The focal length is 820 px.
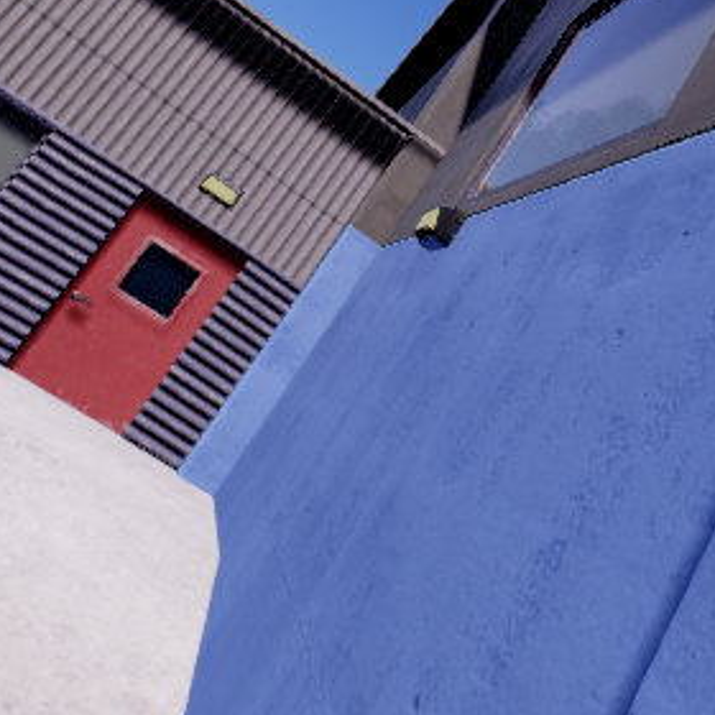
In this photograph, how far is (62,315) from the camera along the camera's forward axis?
10123 mm

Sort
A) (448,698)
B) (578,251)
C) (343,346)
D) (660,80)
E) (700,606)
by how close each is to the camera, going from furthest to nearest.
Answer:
(343,346)
(660,80)
(578,251)
(448,698)
(700,606)

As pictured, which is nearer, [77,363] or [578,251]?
[578,251]

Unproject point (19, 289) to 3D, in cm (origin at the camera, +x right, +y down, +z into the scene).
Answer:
(-375, -87, 993)

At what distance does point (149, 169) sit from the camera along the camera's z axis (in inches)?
397

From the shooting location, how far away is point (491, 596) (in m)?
3.03

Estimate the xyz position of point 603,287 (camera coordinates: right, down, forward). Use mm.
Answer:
(1121, -324, 3581)

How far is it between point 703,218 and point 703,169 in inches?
14.5

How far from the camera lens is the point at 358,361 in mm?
7469

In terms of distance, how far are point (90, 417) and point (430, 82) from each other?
9974mm

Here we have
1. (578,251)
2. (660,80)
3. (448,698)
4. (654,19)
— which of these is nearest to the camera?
(448,698)

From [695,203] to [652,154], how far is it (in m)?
0.84

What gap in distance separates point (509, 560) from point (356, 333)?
5478 mm

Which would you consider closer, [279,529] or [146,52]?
[279,529]

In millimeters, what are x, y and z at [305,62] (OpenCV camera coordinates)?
(-668, -3856, 10316)

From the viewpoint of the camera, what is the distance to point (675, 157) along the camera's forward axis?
12.0 feet

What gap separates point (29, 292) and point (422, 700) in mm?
8141

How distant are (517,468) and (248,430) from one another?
7146 mm

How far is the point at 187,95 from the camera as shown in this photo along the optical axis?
33.1 ft

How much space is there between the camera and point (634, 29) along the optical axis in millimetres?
6145

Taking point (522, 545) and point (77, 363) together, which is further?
point (77, 363)

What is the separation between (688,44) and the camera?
4.77 m

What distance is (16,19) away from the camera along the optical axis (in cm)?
971
